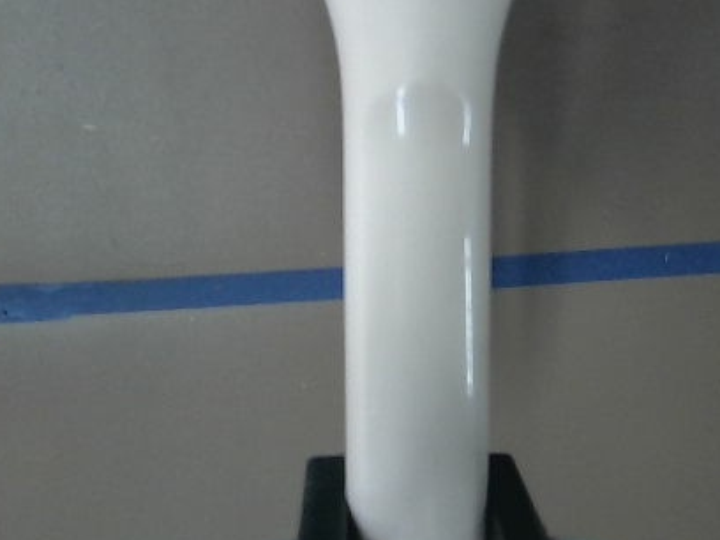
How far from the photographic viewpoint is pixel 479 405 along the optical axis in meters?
0.134

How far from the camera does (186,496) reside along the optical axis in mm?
245

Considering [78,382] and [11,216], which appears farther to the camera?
[78,382]

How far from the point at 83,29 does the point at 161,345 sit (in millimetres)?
84

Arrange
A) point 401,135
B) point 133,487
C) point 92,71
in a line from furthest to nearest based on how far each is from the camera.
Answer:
1. point 133,487
2. point 92,71
3. point 401,135

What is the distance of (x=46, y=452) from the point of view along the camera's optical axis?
0.763 feet

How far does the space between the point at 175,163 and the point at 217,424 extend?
0.080 m

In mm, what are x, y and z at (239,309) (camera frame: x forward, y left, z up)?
(213, 31, -10)

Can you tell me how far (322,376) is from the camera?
22.6cm

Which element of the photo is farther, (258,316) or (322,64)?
(258,316)

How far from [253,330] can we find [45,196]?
0.062 m

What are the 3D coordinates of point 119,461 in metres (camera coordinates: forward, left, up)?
(0.236, 0.068, -0.054)

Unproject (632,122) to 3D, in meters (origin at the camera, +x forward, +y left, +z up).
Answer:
(0.194, -0.065, 0.035)

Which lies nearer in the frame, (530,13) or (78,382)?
(530,13)

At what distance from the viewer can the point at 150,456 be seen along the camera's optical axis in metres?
0.236

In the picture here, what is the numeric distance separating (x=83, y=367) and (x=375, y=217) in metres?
0.125

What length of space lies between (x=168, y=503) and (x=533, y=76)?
16.1cm

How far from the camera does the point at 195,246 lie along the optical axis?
202 millimetres

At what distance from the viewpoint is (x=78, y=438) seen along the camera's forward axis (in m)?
0.231

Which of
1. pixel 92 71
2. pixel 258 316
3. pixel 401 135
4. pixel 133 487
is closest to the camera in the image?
pixel 401 135

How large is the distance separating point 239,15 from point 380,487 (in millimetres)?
103

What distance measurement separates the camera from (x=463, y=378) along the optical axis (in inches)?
5.14

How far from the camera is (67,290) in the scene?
0.206 m
